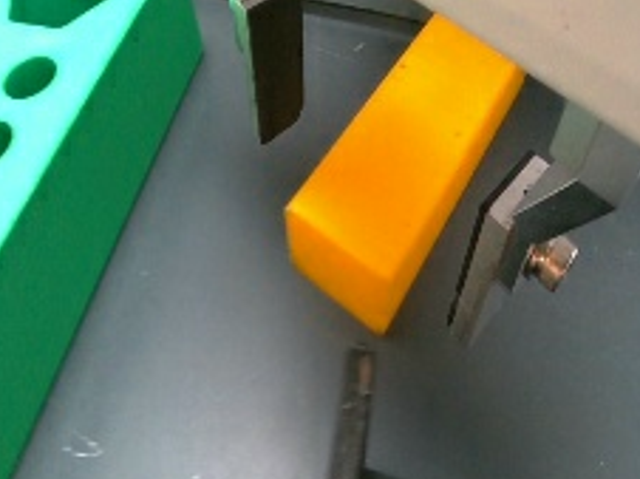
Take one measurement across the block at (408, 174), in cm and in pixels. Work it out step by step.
Actual size ~ 5.5 cm
Edge pixels: (339, 136), (456, 201)
Size in the image = sqrt((456 - 339)**2 + (201 - 136)**2) = 134 px
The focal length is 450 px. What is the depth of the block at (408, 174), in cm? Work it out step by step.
Depth = focal length * actual size / size in the image = 450 * 5.5 / 134 = 18.5 cm
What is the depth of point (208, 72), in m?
0.264
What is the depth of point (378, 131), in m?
0.194
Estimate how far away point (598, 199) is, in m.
0.088
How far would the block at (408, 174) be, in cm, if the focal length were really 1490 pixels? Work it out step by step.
Depth = focal length * actual size / size in the image = 1490 * 5.5 / 134 = 61.2 cm
